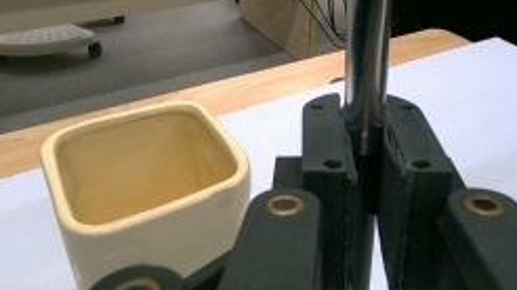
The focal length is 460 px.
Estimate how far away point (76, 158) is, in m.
0.23
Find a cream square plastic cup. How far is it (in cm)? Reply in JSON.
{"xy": [146, 167], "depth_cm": 25.9}
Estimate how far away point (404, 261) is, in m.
0.08
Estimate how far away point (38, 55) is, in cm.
177.6
